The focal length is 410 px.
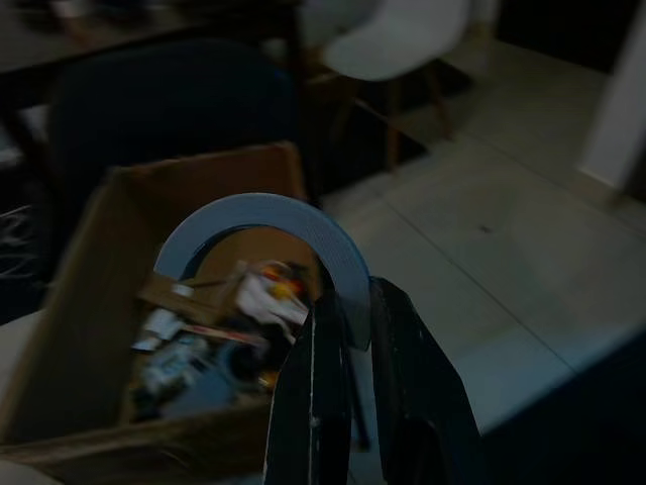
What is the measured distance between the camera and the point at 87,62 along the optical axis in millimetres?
676

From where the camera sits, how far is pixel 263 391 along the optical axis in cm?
51.2

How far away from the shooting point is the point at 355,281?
9.8 cm

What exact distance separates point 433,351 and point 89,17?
1201 millimetres

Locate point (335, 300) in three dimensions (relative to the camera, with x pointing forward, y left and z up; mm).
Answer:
(94, -3, -14)

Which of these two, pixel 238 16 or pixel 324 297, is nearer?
pixel 324 297

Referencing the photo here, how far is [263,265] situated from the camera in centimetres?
70.5

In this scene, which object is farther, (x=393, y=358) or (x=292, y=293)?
(x=292, y=293)

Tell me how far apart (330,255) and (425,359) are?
0.034 meters

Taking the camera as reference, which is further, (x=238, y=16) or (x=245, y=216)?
(x=238, y=16)

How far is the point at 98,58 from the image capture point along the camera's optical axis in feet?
2.224

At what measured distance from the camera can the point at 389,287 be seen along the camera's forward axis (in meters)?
0.094

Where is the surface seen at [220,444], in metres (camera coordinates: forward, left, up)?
(0.362, 0.092, -0.184)

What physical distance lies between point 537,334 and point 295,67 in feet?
2.918

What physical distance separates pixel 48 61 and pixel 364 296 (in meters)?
0.946

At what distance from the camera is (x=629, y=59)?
1.058 meters

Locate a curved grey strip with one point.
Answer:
(264, 223)

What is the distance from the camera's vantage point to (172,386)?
1.784 ft
